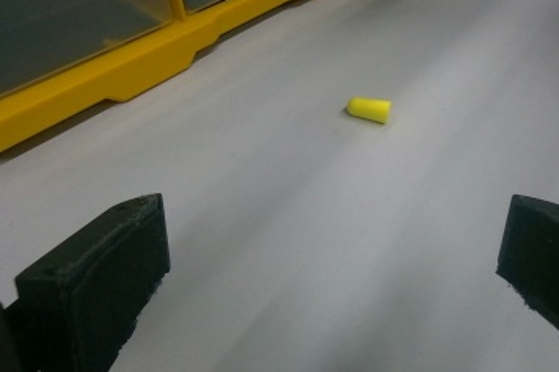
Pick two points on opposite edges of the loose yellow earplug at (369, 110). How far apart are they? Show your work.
Real span ≈ 2.6 cm
Opposite edges: (346, 108), (389, 112)
Span in the image = √((389 - 346)² + (112 - 108)²) = 43 px
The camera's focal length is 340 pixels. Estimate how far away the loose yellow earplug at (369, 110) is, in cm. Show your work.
Depth = focal length × real span / span in the image = 340 × 2.6 / 43 = 20.6 cm
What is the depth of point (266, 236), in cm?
15.5
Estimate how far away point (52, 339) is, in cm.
5.8
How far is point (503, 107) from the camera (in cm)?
21.9
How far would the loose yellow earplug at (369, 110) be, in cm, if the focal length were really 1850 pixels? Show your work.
Depth = focal length × real span / span in the image = 1850 × 2.6 / 43 = 111.9 cm
